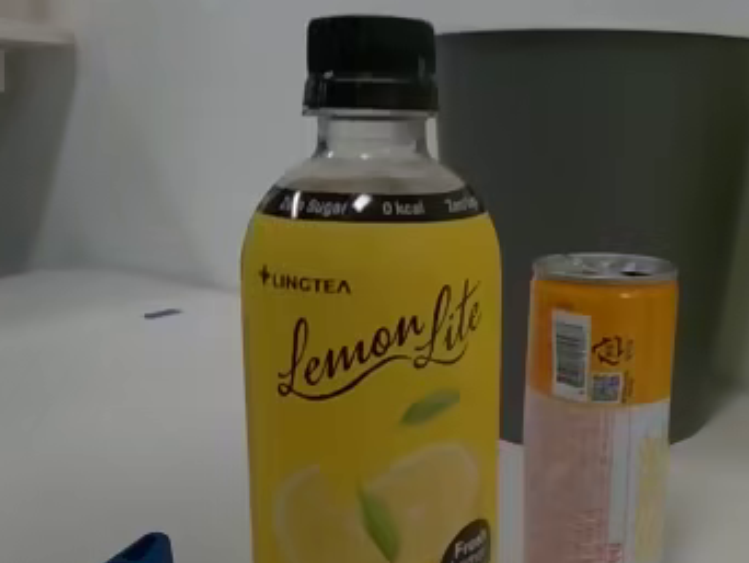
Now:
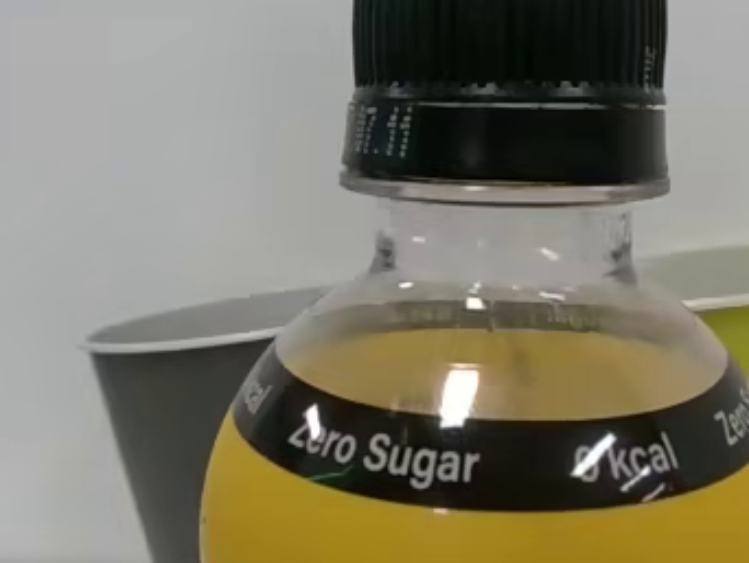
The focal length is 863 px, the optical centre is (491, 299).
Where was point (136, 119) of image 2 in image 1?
out of view
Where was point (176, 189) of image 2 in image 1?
out of view
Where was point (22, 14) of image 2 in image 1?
out of view
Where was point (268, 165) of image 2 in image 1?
out of view
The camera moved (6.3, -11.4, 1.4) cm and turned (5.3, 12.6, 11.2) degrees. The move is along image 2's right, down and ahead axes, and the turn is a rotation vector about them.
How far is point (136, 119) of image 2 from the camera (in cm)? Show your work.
In image 1: out of view, so can't triangulate
Depth ≈ 59.2 cm
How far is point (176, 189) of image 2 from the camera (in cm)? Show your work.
In image 1: out of view, so can't triangulate
Depth ≈ 59.6 cm
